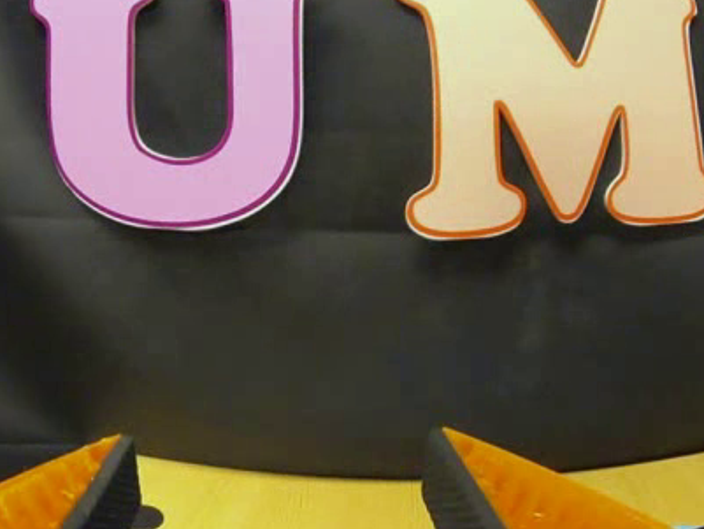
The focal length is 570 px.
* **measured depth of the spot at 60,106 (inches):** 18.5
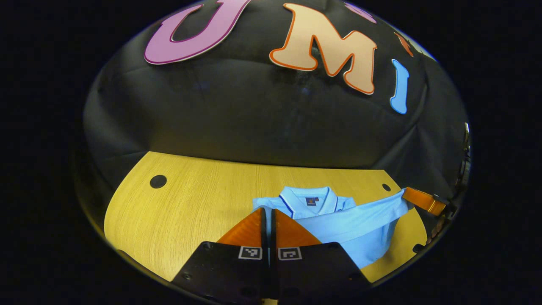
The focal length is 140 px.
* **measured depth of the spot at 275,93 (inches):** 10.7
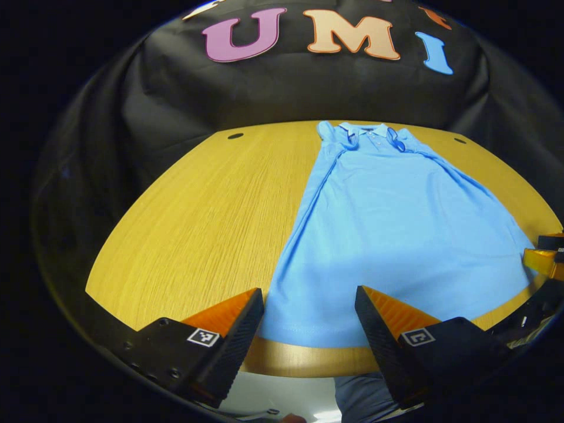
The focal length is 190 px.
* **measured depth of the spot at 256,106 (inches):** 22.6
